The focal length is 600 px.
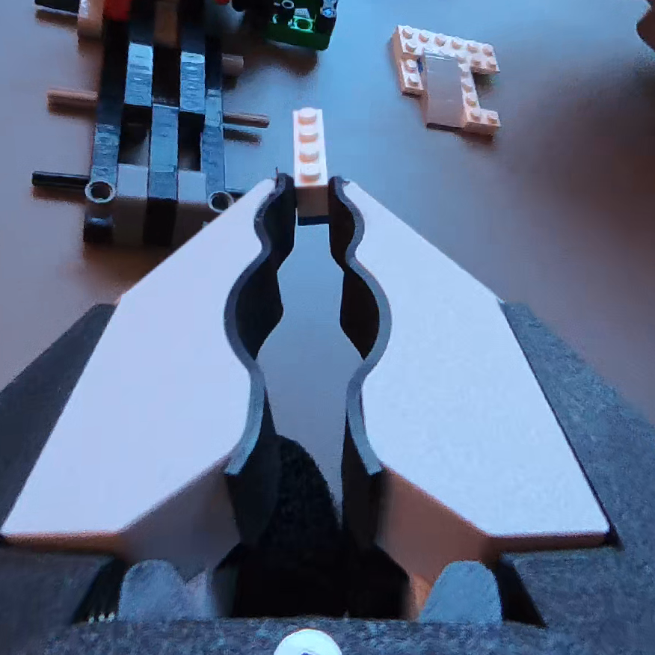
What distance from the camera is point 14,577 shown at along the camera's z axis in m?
0.063

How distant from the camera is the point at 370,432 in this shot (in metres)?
0.078

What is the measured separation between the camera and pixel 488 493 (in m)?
0.071

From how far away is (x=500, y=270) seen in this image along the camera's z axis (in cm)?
22.3

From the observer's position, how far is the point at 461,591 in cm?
6.3

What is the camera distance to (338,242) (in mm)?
126

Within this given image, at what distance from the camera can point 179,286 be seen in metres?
0.100

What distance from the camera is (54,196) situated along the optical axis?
173 millimetres
